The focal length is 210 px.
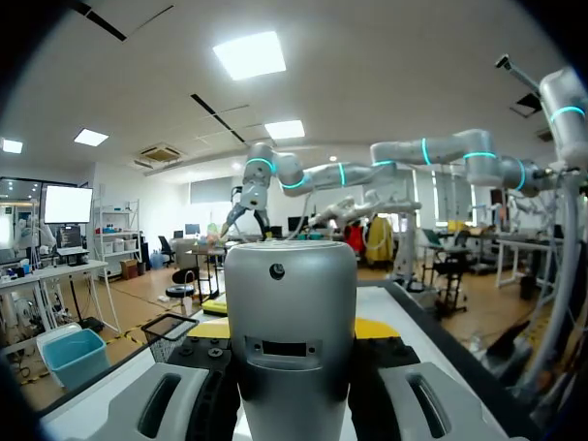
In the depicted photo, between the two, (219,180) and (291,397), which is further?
(219,180)

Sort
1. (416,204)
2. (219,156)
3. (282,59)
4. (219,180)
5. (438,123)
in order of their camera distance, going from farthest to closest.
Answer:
(219,180)
(219,156)
(438,123)
(416,204)
(282,59)

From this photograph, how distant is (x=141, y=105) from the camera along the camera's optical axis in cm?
179.7

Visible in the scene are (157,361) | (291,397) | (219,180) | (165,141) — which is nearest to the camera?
(291,397)

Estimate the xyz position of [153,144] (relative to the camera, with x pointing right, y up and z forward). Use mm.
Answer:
(-2659, 1471, 3040)

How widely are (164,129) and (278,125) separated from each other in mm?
1907

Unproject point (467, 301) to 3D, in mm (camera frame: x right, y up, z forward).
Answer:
(2174, -985, 1726)

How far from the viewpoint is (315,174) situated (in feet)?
2.514

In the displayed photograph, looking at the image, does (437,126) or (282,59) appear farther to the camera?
(437,126)

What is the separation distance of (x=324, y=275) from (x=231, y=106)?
2.954m

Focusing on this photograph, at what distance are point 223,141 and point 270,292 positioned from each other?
4.099 metres

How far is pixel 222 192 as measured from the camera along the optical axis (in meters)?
5.110

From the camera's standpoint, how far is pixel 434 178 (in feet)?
13.465

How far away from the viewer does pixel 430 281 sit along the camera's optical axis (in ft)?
7.058

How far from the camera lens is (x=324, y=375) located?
0.200ft

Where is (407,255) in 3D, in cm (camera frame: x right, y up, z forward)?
(129.8, -38.8, 207.5)

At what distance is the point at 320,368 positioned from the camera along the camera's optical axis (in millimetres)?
61

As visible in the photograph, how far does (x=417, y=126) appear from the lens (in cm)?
279.5

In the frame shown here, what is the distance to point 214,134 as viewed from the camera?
3196mm

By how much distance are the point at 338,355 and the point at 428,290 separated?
2.246 metres

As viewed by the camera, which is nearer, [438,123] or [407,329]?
[407,329]

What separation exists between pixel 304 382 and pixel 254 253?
0.174 ft

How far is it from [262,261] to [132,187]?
18.564ft
